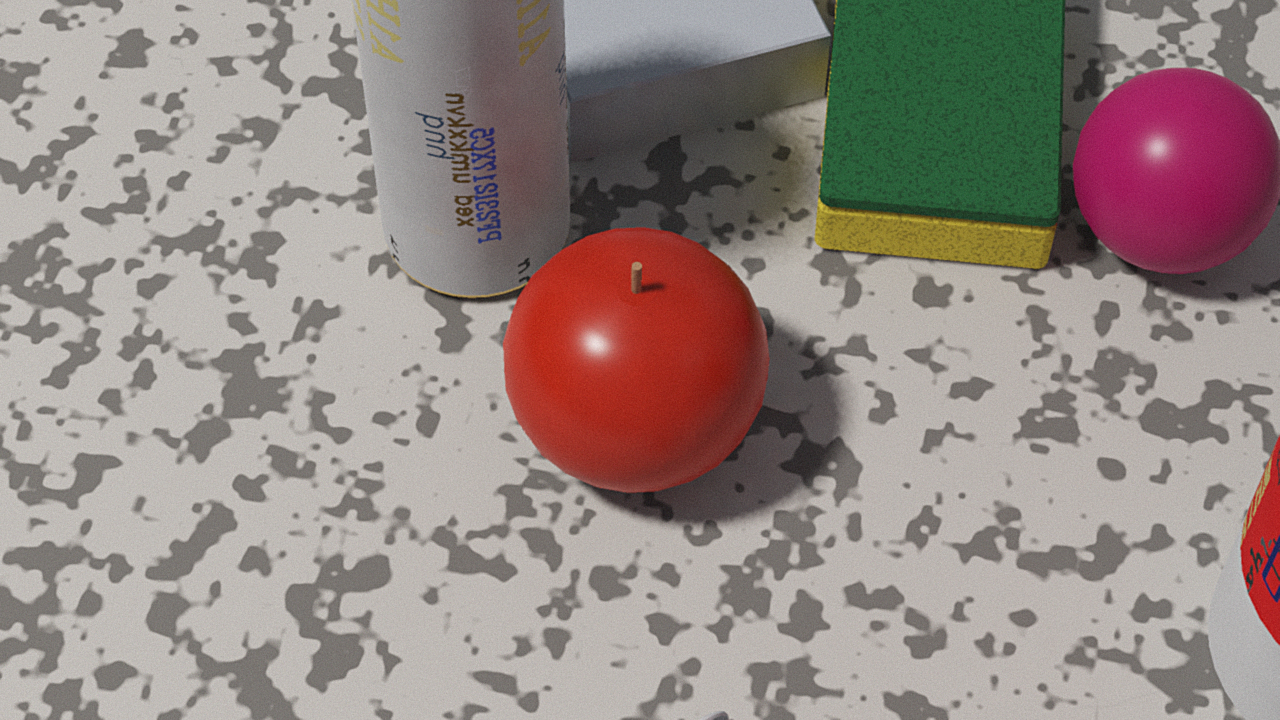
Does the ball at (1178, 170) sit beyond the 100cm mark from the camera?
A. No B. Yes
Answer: A. No
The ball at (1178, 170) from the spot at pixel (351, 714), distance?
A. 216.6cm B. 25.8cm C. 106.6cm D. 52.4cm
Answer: B. 25.8cm
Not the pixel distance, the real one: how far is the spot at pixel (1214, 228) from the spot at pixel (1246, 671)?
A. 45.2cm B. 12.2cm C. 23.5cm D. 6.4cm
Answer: B. 12.2cm
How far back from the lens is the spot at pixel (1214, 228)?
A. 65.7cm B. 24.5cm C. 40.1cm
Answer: A. 65.7cm
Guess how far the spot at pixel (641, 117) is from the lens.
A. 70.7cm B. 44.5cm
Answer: A. 70.7cm
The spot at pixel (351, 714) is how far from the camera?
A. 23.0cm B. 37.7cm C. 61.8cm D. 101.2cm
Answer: C. 61.8cm
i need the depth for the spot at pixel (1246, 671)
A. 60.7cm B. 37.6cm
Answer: A. 60.7cm
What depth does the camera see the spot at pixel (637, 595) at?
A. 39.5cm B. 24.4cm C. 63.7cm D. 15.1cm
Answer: C. 63.7cm
